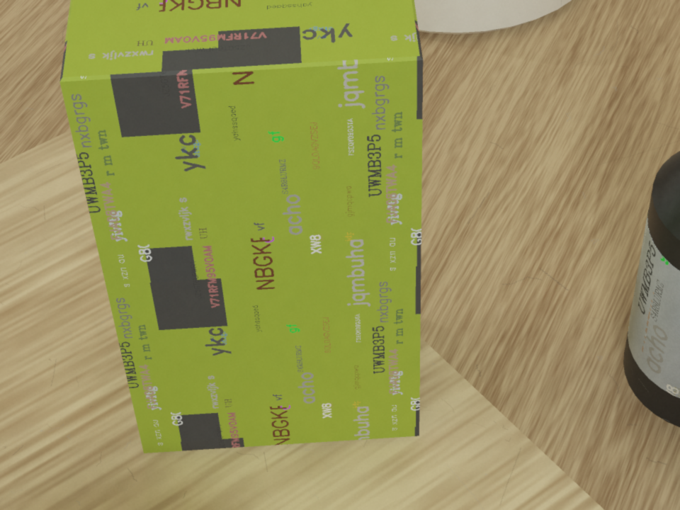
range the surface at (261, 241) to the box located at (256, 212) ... 1.2 centimetres
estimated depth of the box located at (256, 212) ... 40.8 centimetres
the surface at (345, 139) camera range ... 39.0 centimetres
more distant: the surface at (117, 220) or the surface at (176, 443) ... The surface at (176, 443)
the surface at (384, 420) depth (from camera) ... 48.2 centimetres
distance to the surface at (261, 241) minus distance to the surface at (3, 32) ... -24.0 centimetres
